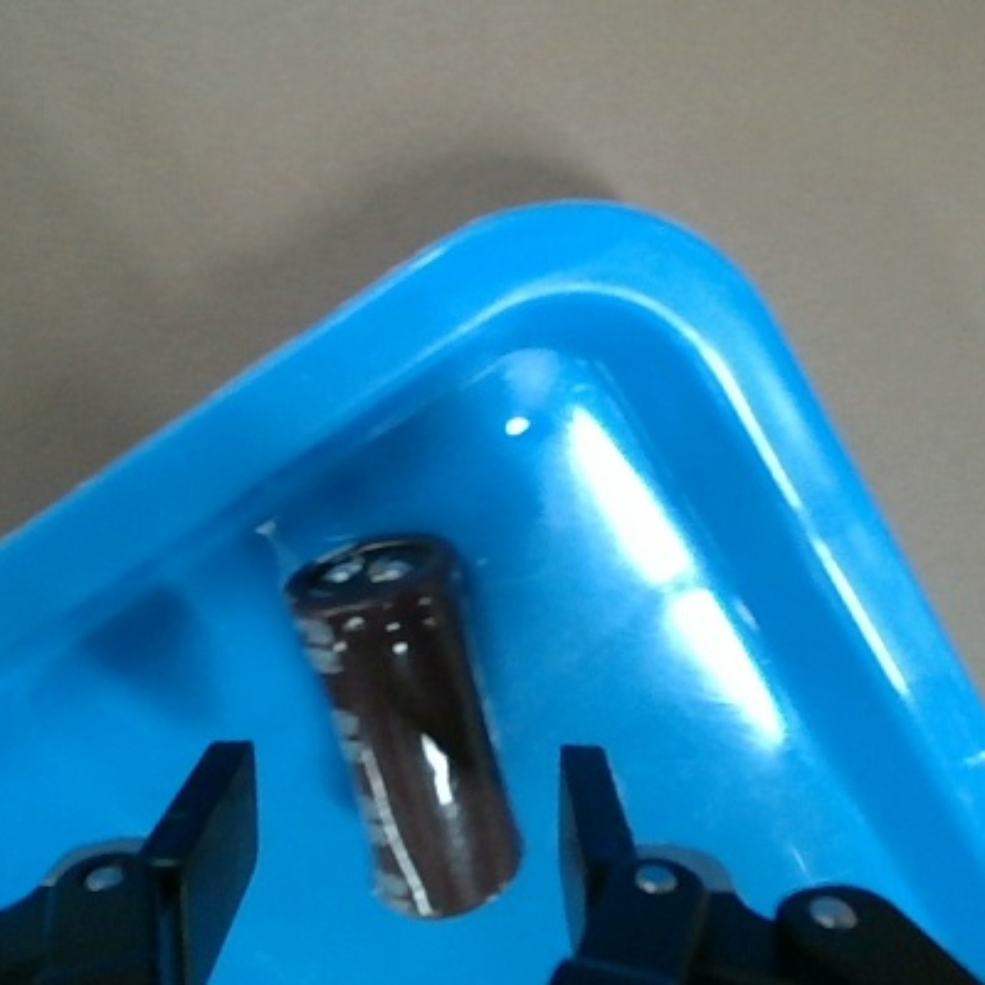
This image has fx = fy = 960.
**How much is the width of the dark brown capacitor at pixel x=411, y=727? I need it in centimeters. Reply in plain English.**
The breadth of the dark brown capacitor at pixel x=411, y=727 is about 2.4cm.

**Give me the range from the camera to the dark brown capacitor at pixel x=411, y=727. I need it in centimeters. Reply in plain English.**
Seen from the camera, the dark brown capacitor at pixel x=411, y=727 lies at a depth of 15.2cm.

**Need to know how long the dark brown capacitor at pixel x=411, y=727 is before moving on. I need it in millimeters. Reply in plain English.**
The estimate for the length of the dark brown capacitor at pixel x=411, y=727 is 65mm.

